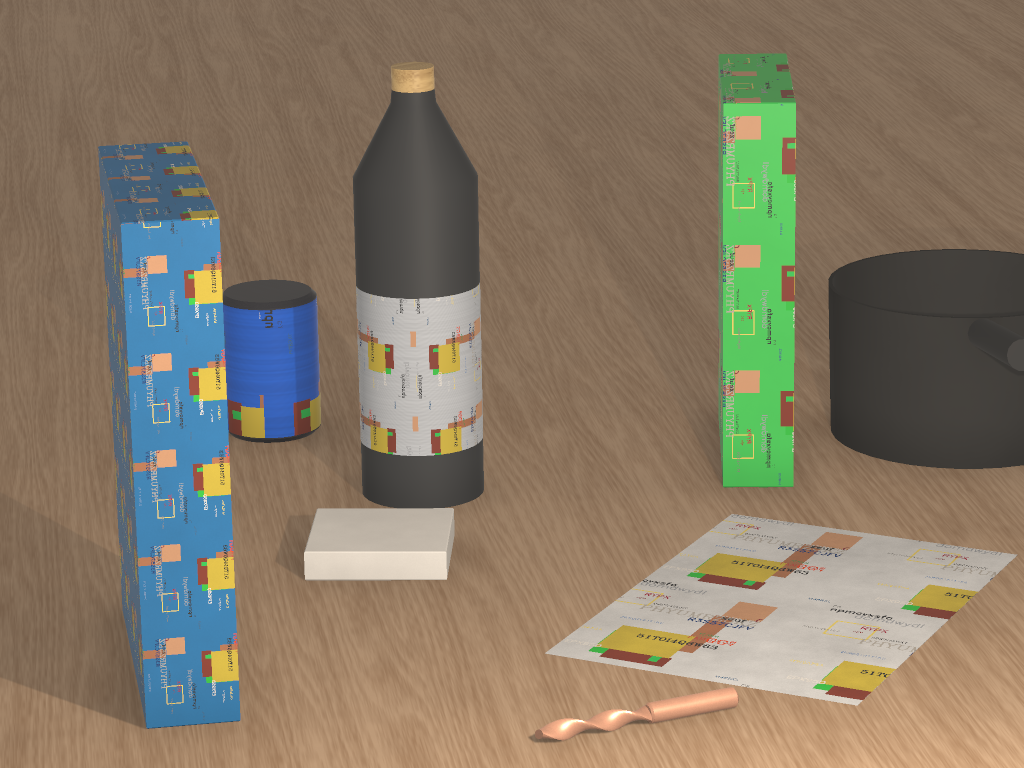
Determine whether the box @ (170, 432) is located at a distance greater than 3.1ft from the camera.
1) Yes
2) No
=> 1) Yes
How far does the camera sit from the can @ (271, 360)?
1) 24.4ft
2) 14.3ft
3) 8.4ft
4) 41.6ft
=> 3) 8.4ft
What's the camera's distance to the bottle @ (418, 305)?
1) 21.3ft
2) 7.8ft
3) 12.9ft
=> 2) 7.8ft
Which is at a greater distance from the camera, the point at (733, 287) or the point at (611, 9)?
1) the point at (611, 9)
2) the point at (733, 287)
=> 1) the point at (611, 9)
Compute the norm of the vector from the bottle @ (418, 305) to the box @ (170, 432).
1) 0.7ft
2) 0.4ft
3) 2.7ft
4) 1.4ft
=> 4) 1.4ft
How far back from the lens is the point at (927, 306)?
1) 8.7ft
2) 13.9ft
=> 1) 8.7ft
Can you tell how far the point at (119, 723) is from the camera?
1) 6.7ft
2) 31.3ft
3) 14.5ft
=> 1) 6.7ft
Would you say the point at (957, 232) or the point at (706, 604) is farther from the camera?
1) the point at (957, 232)
2) the point at (706, 604)
=> 1) the point at (957, 232)
